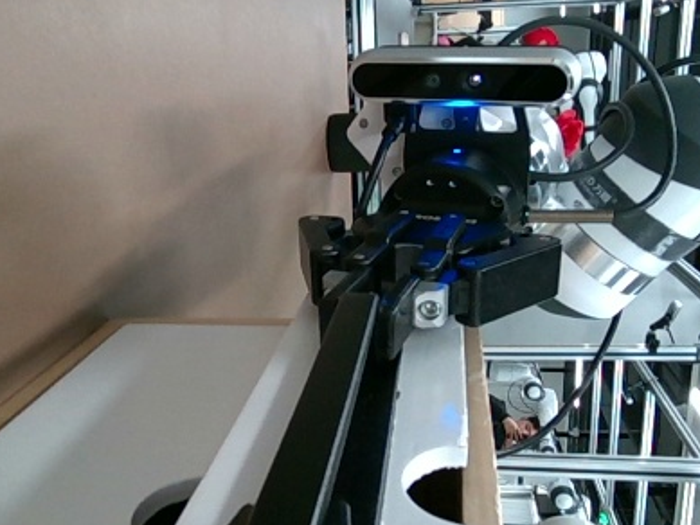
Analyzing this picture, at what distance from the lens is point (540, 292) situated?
318 mm

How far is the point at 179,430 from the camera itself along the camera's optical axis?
0.28 metres

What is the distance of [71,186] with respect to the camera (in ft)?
1.20

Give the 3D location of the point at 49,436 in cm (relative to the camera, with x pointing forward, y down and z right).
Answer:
(27.9, 7.1, -12.3)

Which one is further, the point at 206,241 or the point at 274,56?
the point at 274,56

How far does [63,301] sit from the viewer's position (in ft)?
1.17

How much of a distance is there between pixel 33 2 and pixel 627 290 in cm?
42.5

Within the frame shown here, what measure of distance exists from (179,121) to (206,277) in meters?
0.13

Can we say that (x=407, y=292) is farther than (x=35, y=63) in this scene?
No

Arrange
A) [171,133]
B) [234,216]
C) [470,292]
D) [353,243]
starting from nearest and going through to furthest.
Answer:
[470,292]
[353,243]
[171,133]
[234,216]

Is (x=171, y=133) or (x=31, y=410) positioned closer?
(x=31, y=410)

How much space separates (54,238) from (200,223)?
0.21 m

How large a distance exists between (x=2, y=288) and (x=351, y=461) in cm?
19.5

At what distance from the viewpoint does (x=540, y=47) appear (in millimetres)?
312

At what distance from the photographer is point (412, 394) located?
0.797 feet

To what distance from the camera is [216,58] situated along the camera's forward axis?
0.60 meters

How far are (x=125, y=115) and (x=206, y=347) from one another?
0.543 ft

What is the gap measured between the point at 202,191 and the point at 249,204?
13.3cm

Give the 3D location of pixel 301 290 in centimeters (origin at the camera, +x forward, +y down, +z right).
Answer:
(94.6, 3.8, -6.6)

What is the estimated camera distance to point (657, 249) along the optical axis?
1.590 ft

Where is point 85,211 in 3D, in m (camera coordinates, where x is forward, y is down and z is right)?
(0.379, -0.028, -0.145)

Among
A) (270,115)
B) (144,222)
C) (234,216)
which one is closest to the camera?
(144,222)

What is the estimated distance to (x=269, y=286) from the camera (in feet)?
2.55
